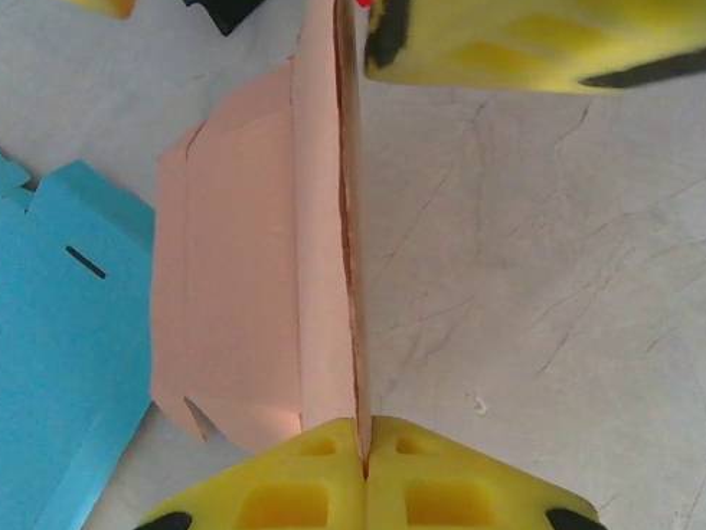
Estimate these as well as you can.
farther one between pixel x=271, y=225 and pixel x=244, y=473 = pixel x=271, y=225
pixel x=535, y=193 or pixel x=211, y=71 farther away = pixel x=211, y=71
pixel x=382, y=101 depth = 0.331 m
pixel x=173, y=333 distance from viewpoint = 0.344 m
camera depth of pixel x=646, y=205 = 0.271 m
